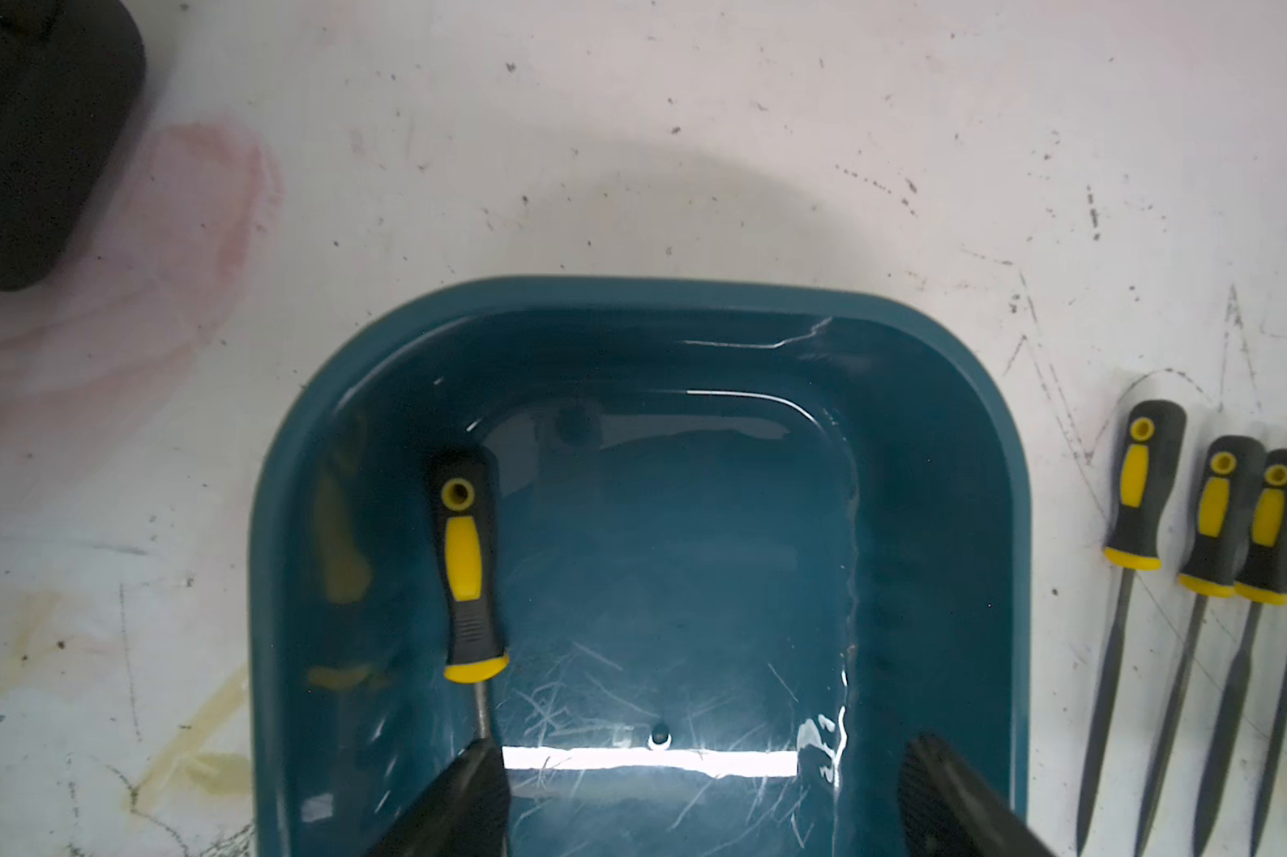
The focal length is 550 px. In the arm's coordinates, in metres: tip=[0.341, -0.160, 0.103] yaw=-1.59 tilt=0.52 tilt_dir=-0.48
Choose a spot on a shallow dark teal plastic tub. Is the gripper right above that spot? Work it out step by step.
Shallow dark teal plastic tub: at (755, 449)
Going straight down, the gripper lands at: (640, 625)
Gap right in the image ≈ 0.039 m
Gap up in the image ≈ 0.054 m
Image right, in the arm's axes = (cos(yaw), sin(yaw)) = (cos(-1.59), sin(-1.59)) = (-0.019, -1.000)
Image up, in the arm's axes = (-sin(yaw), cos(yaw)) = (1.000, -0.019)
Move = gap right × image right + gap up × image up = 0.039 × (-0.019, -1.000) + 0.054 × (1.000, -0.019) = (0.053, -0.040) m
New position = tip + move = (0.341, -0.160) + (0.053, -0.040) = (0.394, -0.200) m
Distance to move = √(0.053² + (-0.040)²) = 0.066 m
Lined up (within 0.02 m)? 0.066 ≥ 0.02, so no
